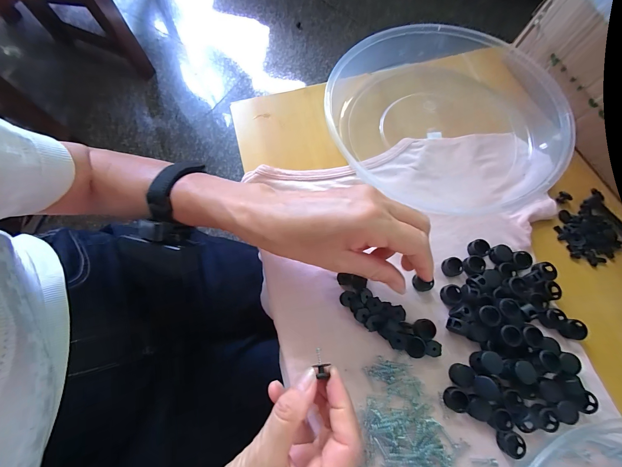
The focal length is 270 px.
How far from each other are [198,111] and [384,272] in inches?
39.51

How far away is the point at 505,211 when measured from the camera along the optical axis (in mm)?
267

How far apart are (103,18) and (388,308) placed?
130.6cm

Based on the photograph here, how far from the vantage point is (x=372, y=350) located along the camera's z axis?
23.1 centimetres

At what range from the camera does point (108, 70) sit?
103.0 centimetres

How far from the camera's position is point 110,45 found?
0.973 m

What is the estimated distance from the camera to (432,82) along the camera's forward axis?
325 mm

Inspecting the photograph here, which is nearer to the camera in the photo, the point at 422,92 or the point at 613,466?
the point at 613,466

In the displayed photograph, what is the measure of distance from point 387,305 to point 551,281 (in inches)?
5.90

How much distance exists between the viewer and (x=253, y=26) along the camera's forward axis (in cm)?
108.7

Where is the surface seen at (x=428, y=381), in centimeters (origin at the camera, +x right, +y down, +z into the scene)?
(9.8, 12.3, 22.4)

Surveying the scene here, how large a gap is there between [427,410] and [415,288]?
9.7 cm

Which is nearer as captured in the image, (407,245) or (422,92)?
(407,245)

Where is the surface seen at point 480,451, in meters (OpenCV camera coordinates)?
(0.132, 0.170, 0.210)

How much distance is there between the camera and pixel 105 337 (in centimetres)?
28.8

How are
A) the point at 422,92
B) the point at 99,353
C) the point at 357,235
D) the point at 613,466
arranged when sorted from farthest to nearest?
the point at 422,92, the point at 99,353, the point at 613,466, the point at 357,235

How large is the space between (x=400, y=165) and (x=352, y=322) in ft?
0.559

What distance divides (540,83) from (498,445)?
0.358 m

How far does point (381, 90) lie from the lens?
0.322 m

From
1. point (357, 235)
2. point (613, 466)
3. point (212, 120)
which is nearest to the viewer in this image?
point (357, 235)

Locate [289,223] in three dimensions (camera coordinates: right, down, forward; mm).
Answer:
(-14, -7, 182)

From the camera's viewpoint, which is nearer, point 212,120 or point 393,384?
point 393,384

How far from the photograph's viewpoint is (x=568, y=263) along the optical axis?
25.6cm
